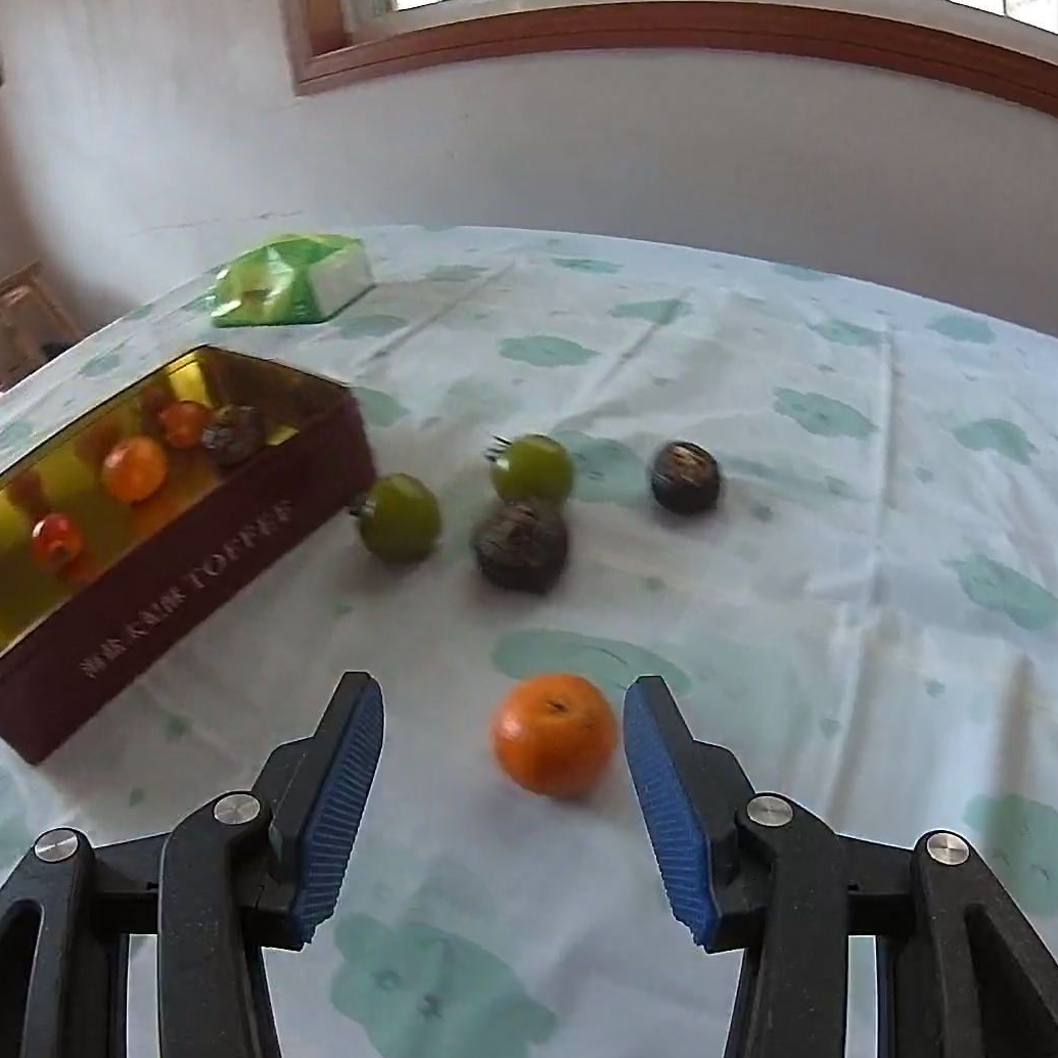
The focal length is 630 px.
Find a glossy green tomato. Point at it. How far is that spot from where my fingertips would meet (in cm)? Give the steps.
Where the fingertips would meet: pixel (504, 698), depth ≈ 12.9 cm
Glossy green tomato: pixel (527, 467), depth ≈ 27.0 cm
Ahead = object depth - fingertip depth = 27.0 - 12.9 = 14.1 cm
Right of the fingertips ≈ 1.1 cm
Down from the fingertips ≈ -6.1 cm
Total distance = √(ahead² + right² + down²) = √(14.1² + 1.1² + (-6.1)²) = 15.4 cm
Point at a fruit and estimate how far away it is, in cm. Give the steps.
Pixel: (550, 726)
Edges: (519, 786), (589, 681)
Size in the image = √((589 - 519)² + (786 - 681)²) = 126 px
Physical size ≈ 3.8 cm
Distance from the camera = focal length · physical size / size in the image = 630 · 3.8 / 126 = 19.0 cm
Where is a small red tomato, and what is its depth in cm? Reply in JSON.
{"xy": [56, 541], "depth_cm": 28.6}
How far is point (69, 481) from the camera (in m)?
0.337
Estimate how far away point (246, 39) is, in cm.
89.8
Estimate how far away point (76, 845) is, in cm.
6.3
